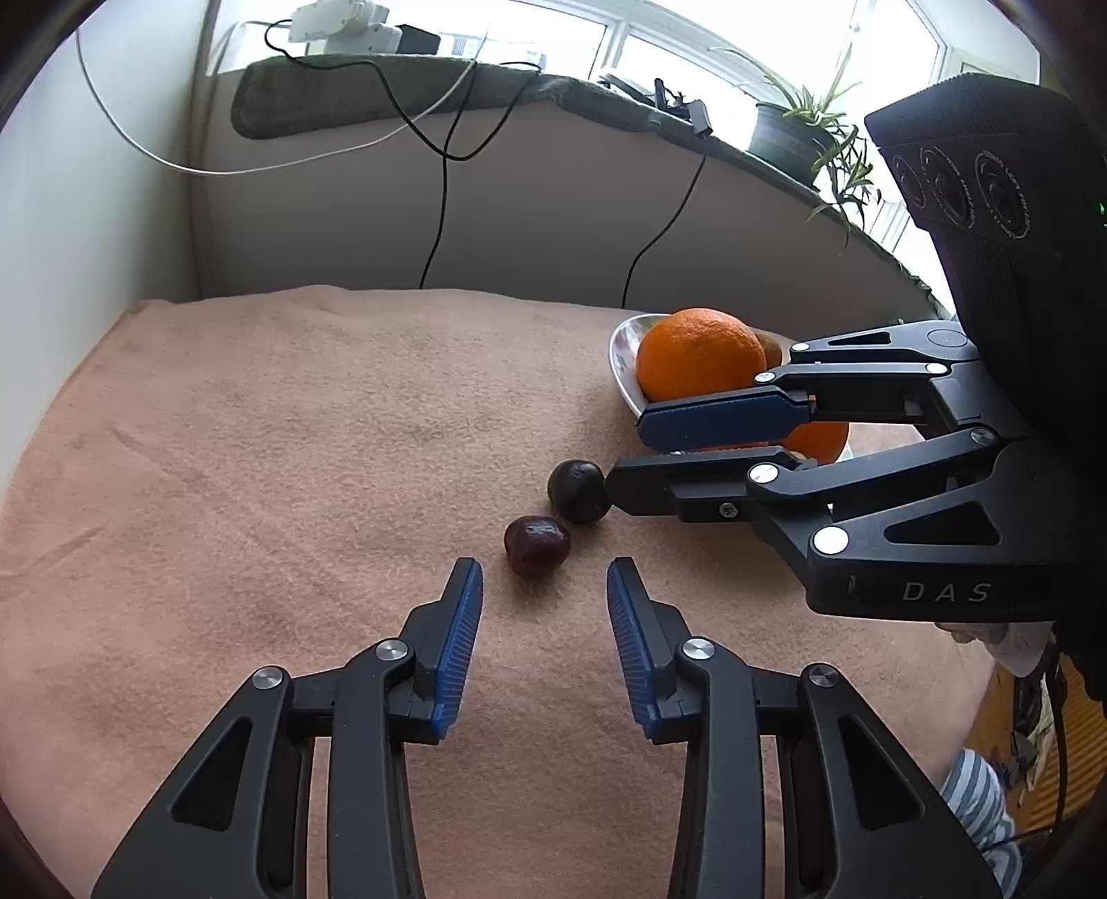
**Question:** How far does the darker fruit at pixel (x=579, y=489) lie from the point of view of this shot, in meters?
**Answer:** It's roughly 0.170 meters from the lens.

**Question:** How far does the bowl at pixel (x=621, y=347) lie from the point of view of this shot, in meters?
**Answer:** It's roughly 0.238 meters from the lens.

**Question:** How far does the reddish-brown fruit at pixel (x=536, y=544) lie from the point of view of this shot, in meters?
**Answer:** It's roughly 0.150 meters from the lens.

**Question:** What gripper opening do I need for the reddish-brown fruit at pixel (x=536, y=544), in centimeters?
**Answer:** I'd estimate 2.4 centimeters.

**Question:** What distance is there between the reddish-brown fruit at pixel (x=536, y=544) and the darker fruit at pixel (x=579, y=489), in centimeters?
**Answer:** It comes to 3.2 centimeters.

